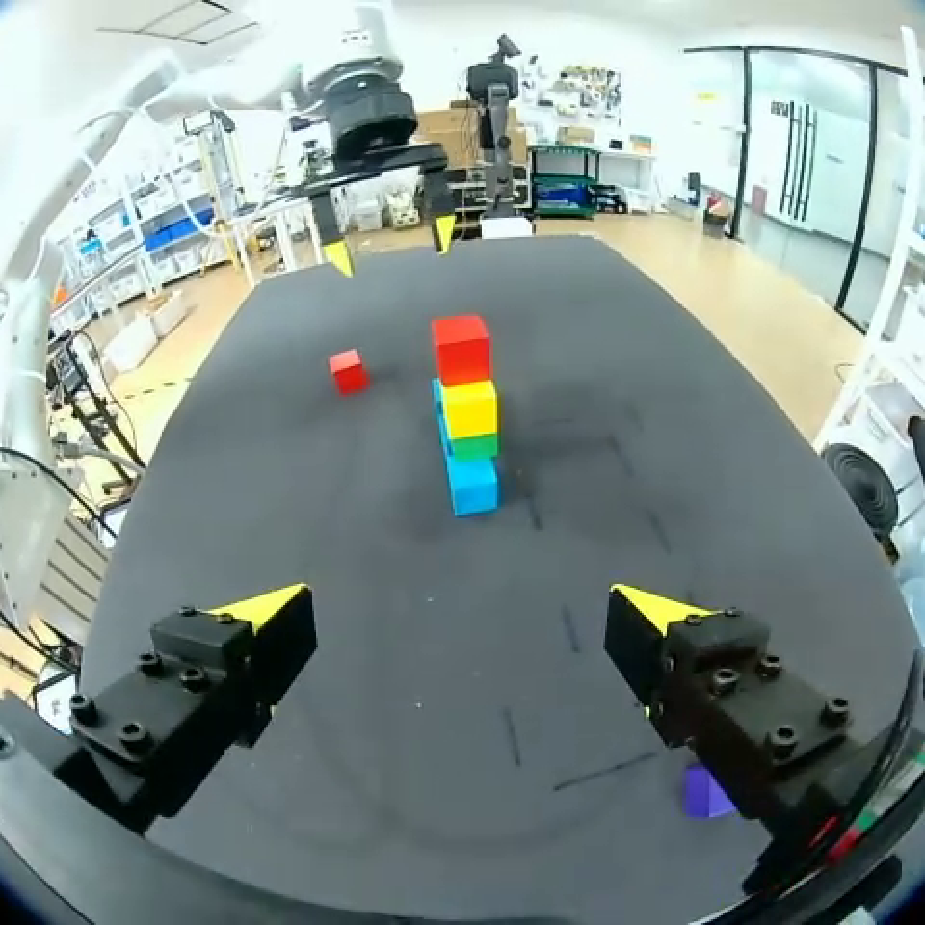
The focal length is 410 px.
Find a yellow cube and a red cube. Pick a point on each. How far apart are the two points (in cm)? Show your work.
Yellow cube: at (469, 405), depth ≈ 23.5 cm
Red cube: at (459, 338), depth ≈ 22.1 cm
Offset across the image ≈ 3.7 cm
Depth offset = 23.5 - 22.1 = 1.4 cm
Straight-line distance = √(offset across the image² + depth offset²) = √(3.7² + 1.4²) = 4.0 cm
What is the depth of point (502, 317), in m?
0.48
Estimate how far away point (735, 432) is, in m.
0.32
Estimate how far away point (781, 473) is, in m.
0.28
